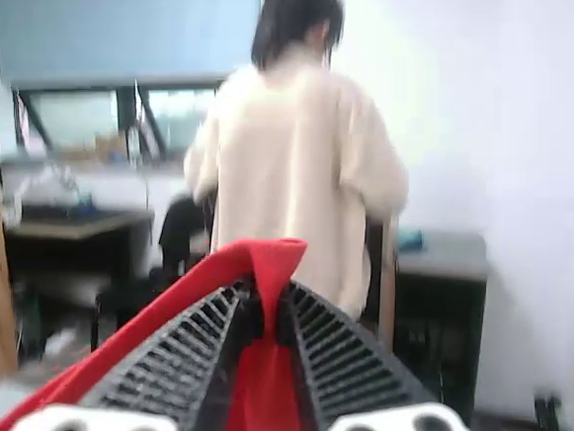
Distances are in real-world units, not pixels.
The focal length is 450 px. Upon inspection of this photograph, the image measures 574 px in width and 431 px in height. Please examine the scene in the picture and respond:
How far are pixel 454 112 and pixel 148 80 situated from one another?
146.7 cm

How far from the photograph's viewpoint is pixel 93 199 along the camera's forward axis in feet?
8.236

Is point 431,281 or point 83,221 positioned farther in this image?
point 83,221

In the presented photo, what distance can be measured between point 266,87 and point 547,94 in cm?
115.6

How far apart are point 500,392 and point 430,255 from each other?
2.359 ft

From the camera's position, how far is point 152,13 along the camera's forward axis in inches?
85.19

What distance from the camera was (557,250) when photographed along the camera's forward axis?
1.652m

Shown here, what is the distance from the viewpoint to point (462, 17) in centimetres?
163.8

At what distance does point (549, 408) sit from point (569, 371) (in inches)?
6.28

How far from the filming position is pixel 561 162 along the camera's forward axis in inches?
62.89

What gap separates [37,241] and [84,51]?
1003mm

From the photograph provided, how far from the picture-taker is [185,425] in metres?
0.078

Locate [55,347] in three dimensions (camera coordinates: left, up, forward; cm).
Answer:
(120.0, -68.4, 236.4)

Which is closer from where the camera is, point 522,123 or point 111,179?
point 522,123

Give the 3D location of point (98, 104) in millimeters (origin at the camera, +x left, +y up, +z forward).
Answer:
(1002, 591, 2392)

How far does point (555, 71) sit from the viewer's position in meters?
1.557

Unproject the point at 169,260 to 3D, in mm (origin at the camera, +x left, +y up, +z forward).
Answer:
(530, -202, 2032)

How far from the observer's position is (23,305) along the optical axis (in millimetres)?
2235

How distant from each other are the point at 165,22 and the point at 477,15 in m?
1.398

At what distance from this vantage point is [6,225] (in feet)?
7.013

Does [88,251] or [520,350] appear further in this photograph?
[88,251]
